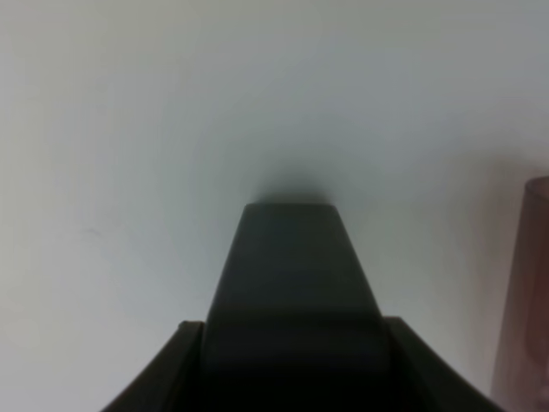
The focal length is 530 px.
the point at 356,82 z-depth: 6.4 in
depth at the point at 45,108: 6.5 in
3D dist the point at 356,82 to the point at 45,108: 3.8 in
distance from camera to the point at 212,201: 6.7 in
